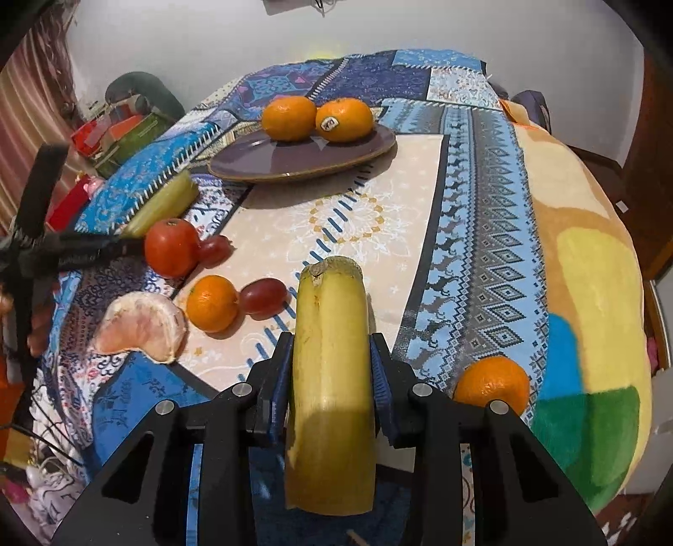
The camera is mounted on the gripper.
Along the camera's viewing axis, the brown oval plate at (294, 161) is 0.244 metres out.
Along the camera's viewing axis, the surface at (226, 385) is 0.126 metres out.
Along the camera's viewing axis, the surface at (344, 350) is 0.099 metres out.
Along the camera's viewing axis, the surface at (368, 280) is 0.155 metres out.
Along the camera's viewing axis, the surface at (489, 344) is 0.117 metres out.
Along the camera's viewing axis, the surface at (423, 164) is 0.207 metres out.
